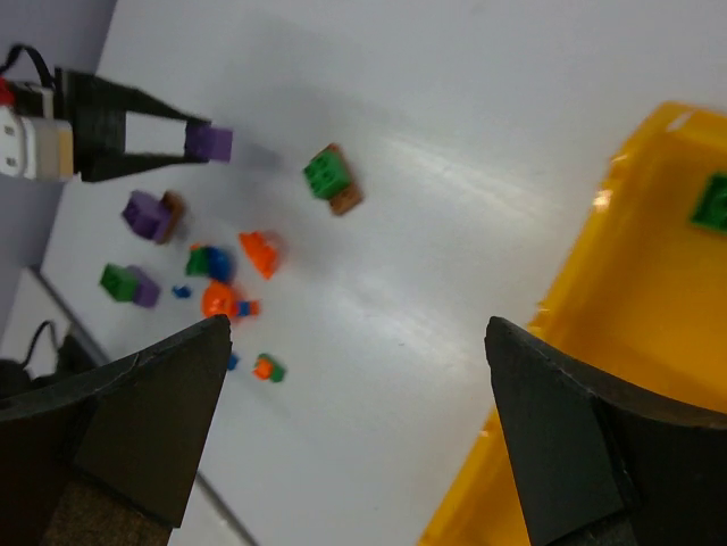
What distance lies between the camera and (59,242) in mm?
727

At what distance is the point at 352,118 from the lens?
420mm

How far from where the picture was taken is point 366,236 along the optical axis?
40.7 cm

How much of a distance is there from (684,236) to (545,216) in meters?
0.086

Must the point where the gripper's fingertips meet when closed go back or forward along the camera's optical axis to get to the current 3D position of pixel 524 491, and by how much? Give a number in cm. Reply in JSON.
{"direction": "back", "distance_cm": 3.7}

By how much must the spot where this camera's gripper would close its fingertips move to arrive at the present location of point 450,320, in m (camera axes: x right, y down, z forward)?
(0.068, 0.021, 0.212)

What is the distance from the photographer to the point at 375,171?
1.327 ft

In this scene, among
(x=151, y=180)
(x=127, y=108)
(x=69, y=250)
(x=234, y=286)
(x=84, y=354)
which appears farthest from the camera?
(x=69, y=250)

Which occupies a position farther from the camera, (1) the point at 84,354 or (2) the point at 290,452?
(1) the point at 84,354

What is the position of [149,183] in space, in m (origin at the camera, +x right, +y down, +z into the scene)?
(-0.298, -0.117, 0.593)

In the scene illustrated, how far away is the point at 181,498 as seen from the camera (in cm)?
11.3

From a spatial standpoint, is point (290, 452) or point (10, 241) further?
point (10, 241)

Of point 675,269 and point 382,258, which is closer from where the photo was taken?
point 675,269

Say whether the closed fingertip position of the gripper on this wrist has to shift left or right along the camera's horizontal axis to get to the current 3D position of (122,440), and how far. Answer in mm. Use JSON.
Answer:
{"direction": "left", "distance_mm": 44}

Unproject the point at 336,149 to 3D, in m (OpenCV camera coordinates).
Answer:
(-0.034, -0.115, 0.423)

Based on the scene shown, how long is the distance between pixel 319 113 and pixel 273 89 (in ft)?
0.245

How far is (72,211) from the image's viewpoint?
70.7cm

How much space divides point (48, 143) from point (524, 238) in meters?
0.337

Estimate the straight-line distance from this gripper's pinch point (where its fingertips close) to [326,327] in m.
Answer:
0.283

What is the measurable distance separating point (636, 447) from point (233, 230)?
0.485 meters

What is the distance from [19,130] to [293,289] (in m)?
0.248

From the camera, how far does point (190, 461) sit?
118 mm

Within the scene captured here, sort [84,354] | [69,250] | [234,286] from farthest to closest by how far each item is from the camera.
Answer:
[69,250] > [84,354] > [234,286]

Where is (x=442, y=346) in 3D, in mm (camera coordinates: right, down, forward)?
(57, 61, 364)

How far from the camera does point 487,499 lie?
334 millimetres

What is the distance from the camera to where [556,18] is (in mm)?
326

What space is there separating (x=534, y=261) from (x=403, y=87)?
0.191 m
